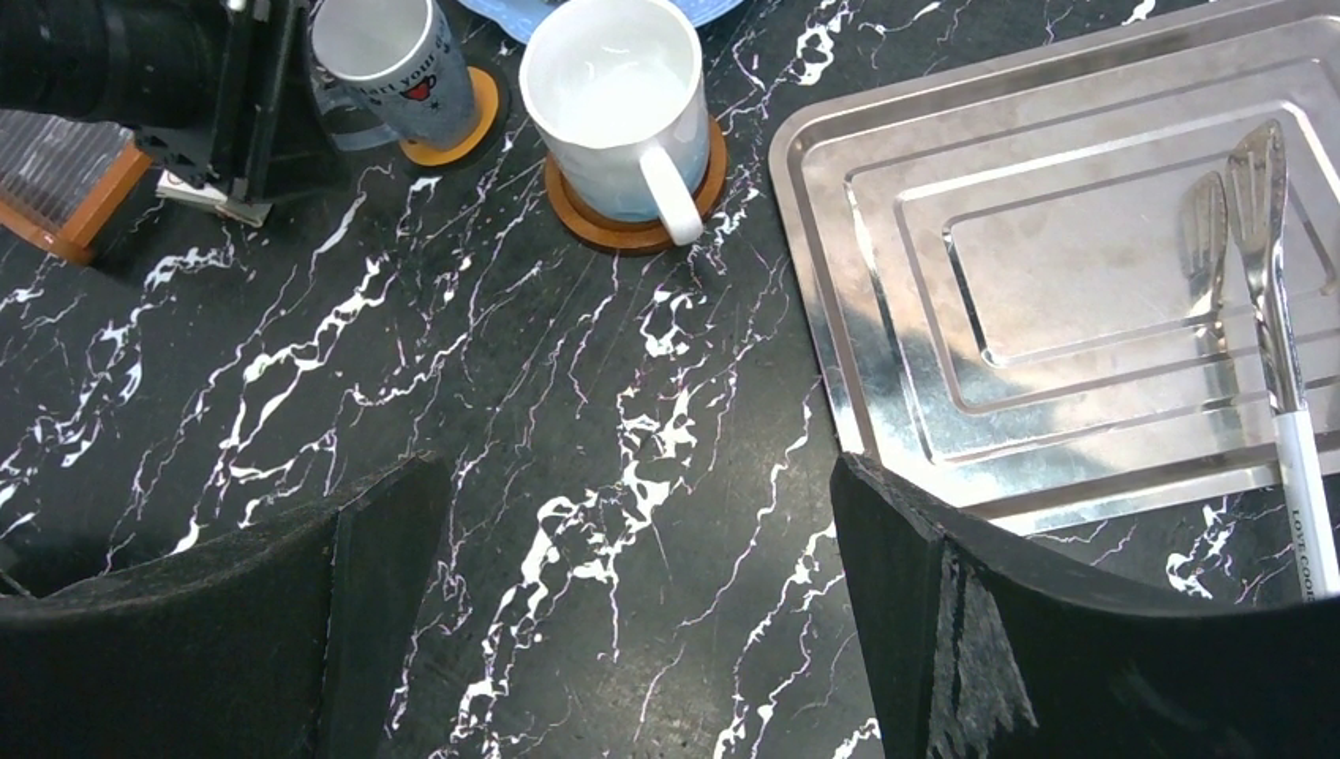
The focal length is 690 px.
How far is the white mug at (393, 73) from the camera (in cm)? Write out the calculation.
Real span ≈ 7.3 cm
Opposite edges: (331, 74), (469, 72)
Span in the image = √((469 − 331)² + (74 − 72)²) = 138 px
Depth = focal length × real span ÷ span in the image = 690 × 7.3 ÷ 138 = 36.5 cm
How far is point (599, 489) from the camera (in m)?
0.375
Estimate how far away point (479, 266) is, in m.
0.418
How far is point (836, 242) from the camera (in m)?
0.386
